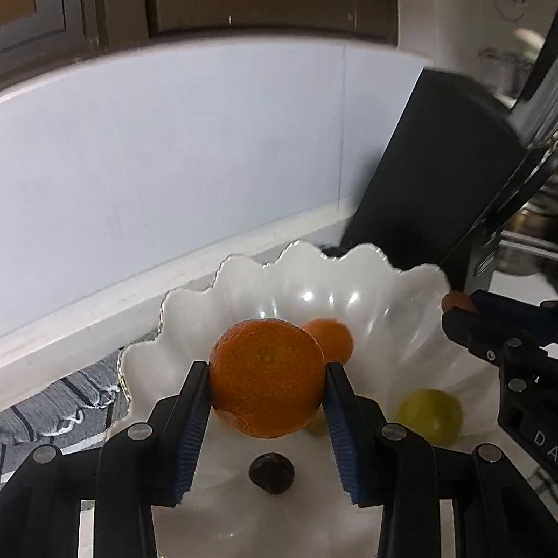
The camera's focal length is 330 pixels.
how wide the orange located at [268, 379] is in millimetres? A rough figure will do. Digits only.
39
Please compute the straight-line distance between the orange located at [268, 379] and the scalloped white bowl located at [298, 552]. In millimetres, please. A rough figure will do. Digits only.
143
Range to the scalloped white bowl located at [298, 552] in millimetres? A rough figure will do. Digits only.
153
